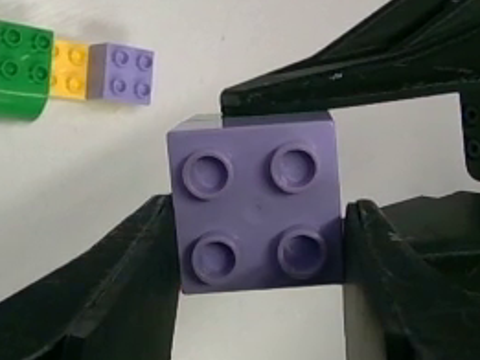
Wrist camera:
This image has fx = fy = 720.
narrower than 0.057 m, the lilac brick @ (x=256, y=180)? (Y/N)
Y
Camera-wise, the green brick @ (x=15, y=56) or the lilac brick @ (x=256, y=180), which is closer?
lilac brick
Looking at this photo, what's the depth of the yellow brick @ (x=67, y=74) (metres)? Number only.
0.396
